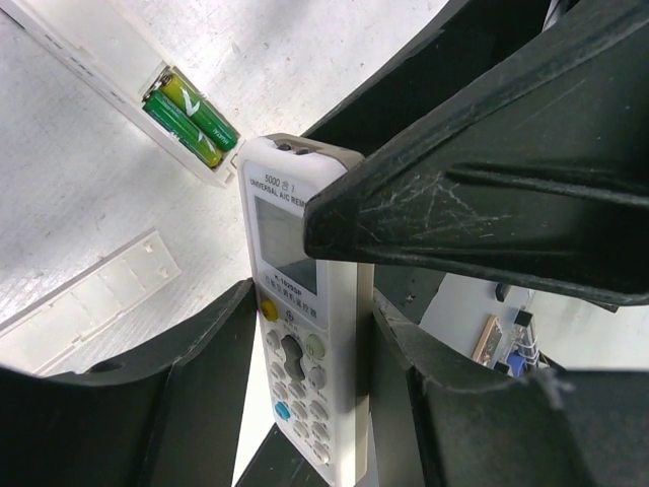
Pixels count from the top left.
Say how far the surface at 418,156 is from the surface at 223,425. around 0.08m
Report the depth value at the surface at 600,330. around 2.04m
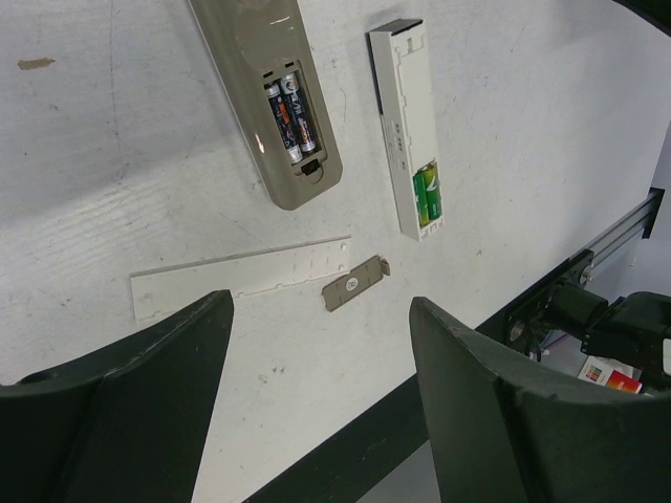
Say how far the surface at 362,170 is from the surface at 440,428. around 0.21m
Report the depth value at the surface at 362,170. around 0.28m
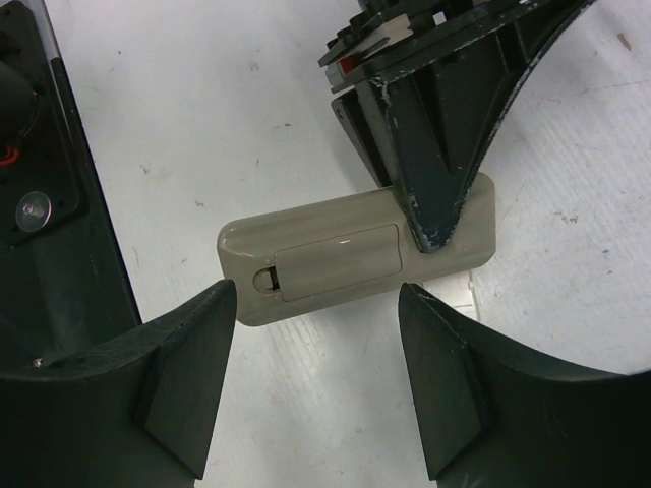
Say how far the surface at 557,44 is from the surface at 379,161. around 0.15m
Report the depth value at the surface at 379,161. around 0.19m
